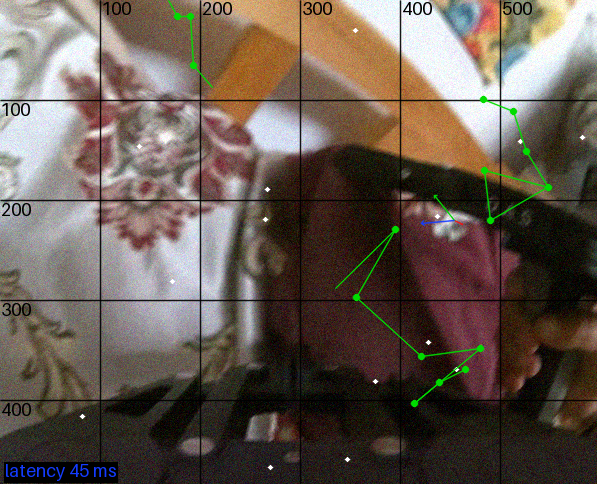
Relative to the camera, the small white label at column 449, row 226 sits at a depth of 0.358 meters.
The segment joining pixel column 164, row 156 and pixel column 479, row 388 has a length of 0.370 meters.
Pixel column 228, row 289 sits 0.182 meters from the camera.
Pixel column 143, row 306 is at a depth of 0.150 meters.
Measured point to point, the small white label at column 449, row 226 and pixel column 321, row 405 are 0.328 meters apart.
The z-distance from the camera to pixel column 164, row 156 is 0.196 meters.
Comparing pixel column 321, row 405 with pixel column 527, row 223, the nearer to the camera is pixel column 321, row 405.
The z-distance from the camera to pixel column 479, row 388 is 0.288 meters.
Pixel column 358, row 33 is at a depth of 0.230 meters.
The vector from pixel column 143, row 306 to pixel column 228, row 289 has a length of 0.051 meters.
